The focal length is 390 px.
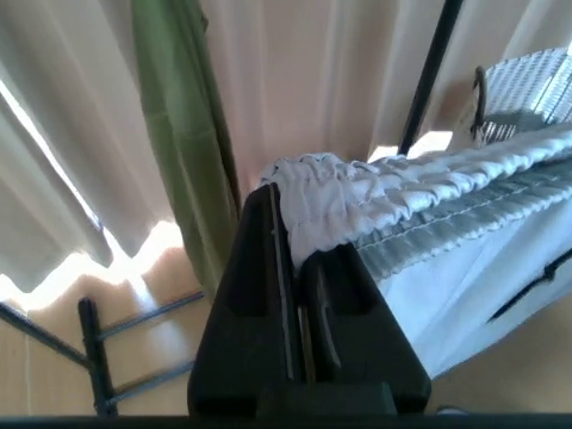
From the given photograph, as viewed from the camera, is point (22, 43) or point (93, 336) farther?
point (93, 336)

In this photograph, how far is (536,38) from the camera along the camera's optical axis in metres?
0.92

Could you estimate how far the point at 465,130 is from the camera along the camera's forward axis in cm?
80.4

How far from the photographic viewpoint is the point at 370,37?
0.75 meters

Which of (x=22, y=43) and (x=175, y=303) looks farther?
(x=175, y=303)

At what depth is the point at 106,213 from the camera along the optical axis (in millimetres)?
823

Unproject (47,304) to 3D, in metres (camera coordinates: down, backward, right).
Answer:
(0.234, -0.955, -0.620)

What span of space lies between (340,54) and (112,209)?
57.0 cm

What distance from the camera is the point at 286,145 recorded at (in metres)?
0.90

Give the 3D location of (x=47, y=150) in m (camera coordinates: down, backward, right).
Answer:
(-0.113, -0.652, -0.423)

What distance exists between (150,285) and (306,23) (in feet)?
2.40

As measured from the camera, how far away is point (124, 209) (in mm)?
839

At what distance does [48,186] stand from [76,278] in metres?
0.38

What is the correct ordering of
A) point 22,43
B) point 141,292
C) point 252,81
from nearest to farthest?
1. point 22,43
2. point 252,81
3. point 141,292

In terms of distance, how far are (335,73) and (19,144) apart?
1.948 feet

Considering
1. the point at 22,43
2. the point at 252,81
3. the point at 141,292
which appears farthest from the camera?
the point at 141,292

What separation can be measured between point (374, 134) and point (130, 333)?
0.79m

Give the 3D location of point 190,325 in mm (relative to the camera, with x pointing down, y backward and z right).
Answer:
(285, -974, -246)

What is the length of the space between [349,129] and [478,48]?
0.32 metres

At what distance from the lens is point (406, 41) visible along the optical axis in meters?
0.80

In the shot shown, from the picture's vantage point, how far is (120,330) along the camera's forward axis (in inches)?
37.24

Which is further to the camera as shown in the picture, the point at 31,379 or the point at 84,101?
the point at 31,379

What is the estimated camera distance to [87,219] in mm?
799
